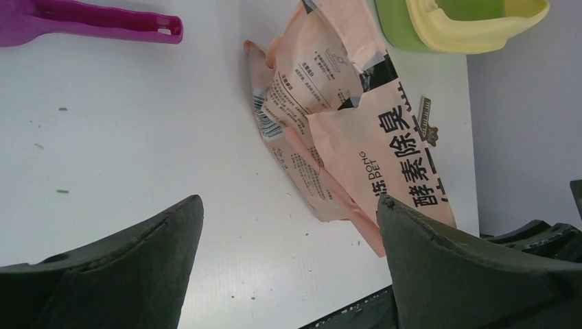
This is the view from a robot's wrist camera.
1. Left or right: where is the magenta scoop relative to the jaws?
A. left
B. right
A.
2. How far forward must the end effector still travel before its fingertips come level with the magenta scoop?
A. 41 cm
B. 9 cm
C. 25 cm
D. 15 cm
D.
